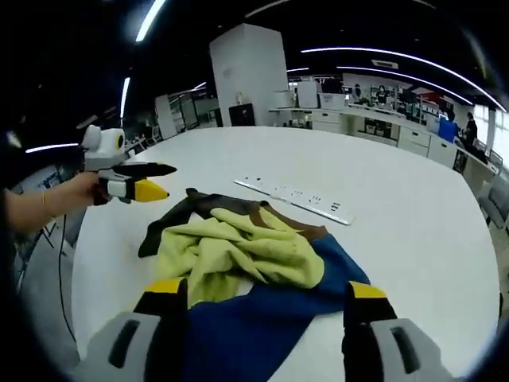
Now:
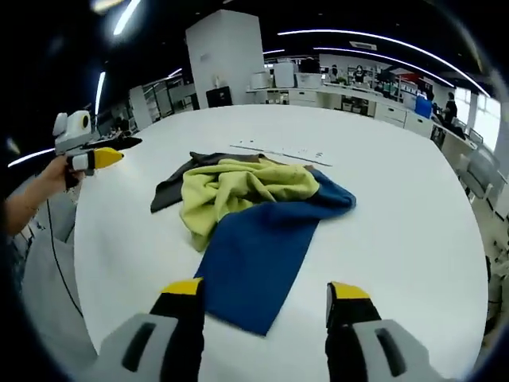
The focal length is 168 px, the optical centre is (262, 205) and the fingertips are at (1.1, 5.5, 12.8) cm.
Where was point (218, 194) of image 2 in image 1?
[194, 267]
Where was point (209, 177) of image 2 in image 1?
[190, 239]
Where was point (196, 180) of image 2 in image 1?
[172, 243]
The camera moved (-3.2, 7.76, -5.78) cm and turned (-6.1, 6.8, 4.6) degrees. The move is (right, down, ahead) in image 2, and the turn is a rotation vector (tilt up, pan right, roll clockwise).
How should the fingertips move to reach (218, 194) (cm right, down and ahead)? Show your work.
Match in image 1: (194, 267)
Lens distortion: too large to triangulate
Depth by eye ≈ 21.3 cm
Right of the camera = (x - centre x) · depth / focal length = (218 - 262) · 21.3 / 168 = -5.6 cm
Down from the camera = (y - centre y) · depth / focal length = (194 - 205) · 21.3 / 168 = -1.4 cm
Offset = (right, down, depth) - fingertips = (-5.6, -1.4, 21.3) - (1.1, 5.5, 12.8) = (-6.7, -6.9, 8.5) cm
Is that point where the fingertips would close? no
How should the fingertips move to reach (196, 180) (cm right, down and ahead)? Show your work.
Match in image 1: (172, 243)
Lens distortion: too large to triangulate
Depth by eye ≈ 23.6 cm
Right of the camera ≈ -9.9 cm
Down from the camera ≈ -3.7 cm
Offset = (right, down, depth) - fingertips = (-9.9, -3.7, 23.6) - (1.1, 5.5, 12.8) = (-11.0, -9.2, 10.8) cm
Is that point where the fingertips would close? no
